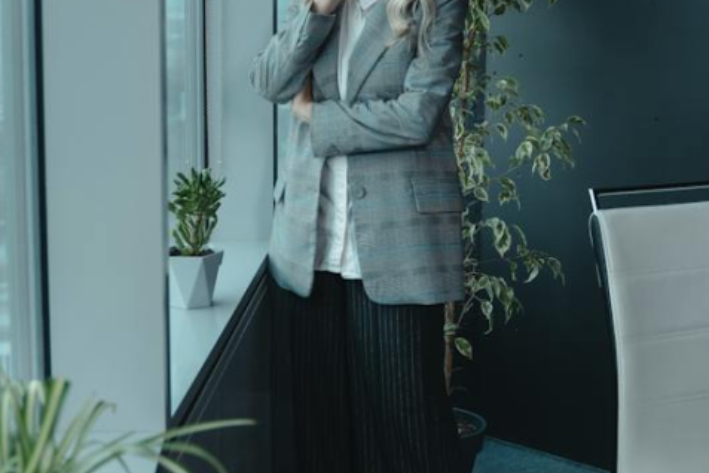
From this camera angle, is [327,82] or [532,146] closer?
[327,82]

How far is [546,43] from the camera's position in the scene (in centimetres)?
345

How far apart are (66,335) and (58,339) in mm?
13

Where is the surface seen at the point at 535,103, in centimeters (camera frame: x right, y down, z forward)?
(65, -48, 350)

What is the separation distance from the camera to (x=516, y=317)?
3.69 metres

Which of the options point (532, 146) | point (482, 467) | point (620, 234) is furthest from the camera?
point (482, 467)

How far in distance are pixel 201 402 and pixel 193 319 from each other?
38 centimetres

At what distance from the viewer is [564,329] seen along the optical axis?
361 centimetres

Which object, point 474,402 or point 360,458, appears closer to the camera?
point 360,458

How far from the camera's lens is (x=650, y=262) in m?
2.11

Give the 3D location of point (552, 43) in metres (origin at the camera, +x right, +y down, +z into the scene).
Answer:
(0.70, -0.68, 3.44)

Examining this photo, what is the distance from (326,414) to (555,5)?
5.73 ft

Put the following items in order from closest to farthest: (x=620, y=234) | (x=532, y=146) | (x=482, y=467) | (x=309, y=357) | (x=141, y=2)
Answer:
(x=141, y=2)
(x=620, y=234)
(x=309, y=357)
(x=532, y=146)
(x=482, y=467)

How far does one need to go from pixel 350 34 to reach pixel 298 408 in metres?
0.95

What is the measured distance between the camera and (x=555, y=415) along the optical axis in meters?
3.70

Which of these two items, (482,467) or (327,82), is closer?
(327,82)

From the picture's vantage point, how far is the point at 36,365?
1.45 meters

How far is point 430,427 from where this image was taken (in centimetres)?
233

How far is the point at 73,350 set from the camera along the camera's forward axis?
148cm

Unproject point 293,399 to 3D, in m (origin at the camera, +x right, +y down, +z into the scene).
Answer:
(-0.16, 0.41, 2.54)

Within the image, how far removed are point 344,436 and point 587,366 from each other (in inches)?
56.4

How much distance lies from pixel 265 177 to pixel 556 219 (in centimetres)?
108

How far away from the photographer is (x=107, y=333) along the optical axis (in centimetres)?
148
